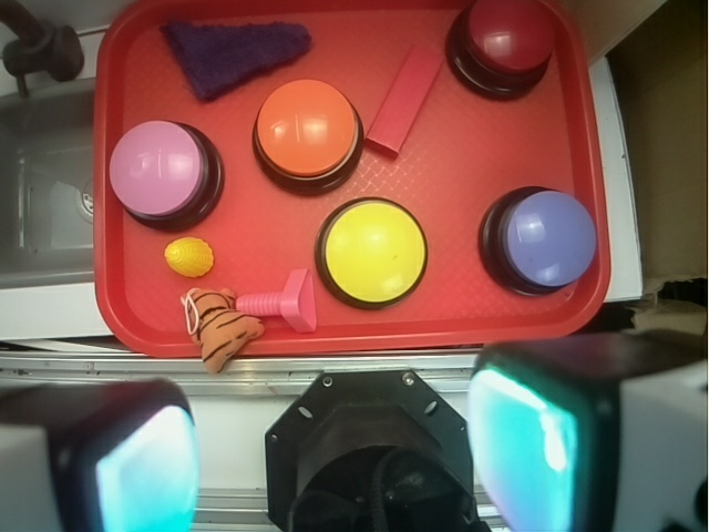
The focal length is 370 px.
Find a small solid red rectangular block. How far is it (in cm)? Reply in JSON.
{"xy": [403, 100], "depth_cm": 29.3}
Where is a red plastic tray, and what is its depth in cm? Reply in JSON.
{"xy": [111, 200], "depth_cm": 29.1}
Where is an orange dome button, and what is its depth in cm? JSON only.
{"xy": [307, 130], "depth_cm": 27.3}
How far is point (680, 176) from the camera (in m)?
0.271
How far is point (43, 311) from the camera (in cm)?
29.4
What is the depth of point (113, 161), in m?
0.272
